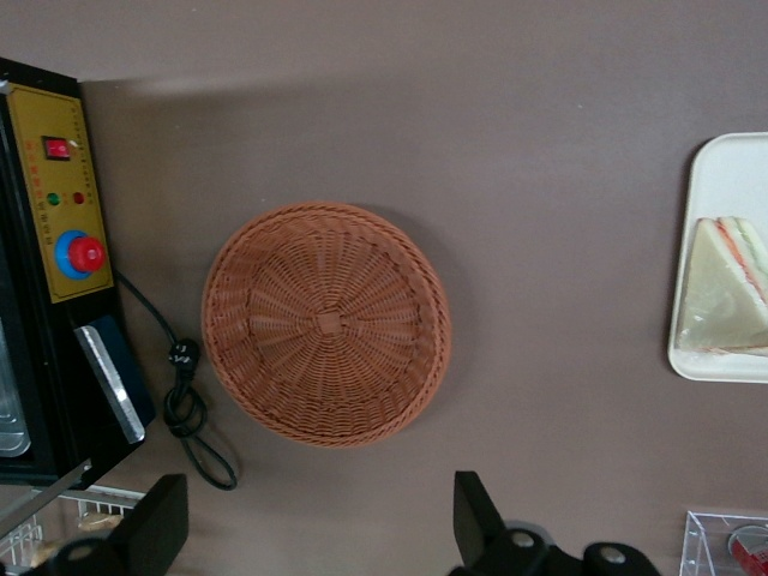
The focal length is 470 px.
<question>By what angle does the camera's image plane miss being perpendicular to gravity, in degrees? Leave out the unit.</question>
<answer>15</answer>
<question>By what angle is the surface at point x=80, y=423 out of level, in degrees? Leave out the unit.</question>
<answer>86</answer>
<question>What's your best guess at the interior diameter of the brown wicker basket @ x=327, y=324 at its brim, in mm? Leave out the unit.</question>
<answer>273</answer>
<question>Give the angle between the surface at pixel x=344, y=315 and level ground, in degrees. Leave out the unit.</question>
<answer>3</answer>
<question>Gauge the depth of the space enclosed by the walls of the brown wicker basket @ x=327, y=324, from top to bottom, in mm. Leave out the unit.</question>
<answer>45</answer>
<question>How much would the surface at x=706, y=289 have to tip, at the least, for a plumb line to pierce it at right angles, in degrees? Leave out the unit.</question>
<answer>0</answer>
